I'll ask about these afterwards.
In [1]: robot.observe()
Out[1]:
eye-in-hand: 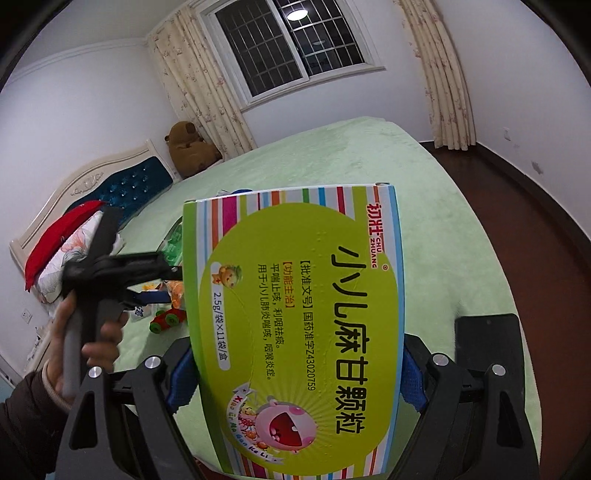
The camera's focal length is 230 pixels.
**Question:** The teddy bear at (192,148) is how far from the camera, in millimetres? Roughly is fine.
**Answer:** 1918

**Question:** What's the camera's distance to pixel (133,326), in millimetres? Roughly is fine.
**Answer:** 300

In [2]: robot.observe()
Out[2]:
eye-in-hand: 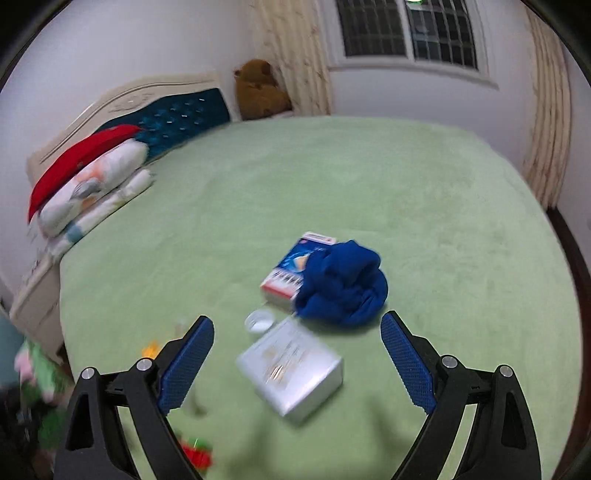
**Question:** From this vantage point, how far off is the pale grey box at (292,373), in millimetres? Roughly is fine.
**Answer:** 132

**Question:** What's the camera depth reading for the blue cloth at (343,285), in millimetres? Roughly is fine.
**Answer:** 191

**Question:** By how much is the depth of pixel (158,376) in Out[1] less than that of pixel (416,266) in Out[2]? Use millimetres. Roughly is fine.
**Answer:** 187

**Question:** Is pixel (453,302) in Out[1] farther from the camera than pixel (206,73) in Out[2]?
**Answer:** No

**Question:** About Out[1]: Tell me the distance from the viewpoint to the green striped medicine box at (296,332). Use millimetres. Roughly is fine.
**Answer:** 77

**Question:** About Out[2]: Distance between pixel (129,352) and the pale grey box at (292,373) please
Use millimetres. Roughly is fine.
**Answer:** 232

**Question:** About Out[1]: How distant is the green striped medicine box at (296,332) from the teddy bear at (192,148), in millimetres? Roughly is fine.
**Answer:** 2390

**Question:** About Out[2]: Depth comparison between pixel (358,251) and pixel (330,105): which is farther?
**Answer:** pixel (330,105)

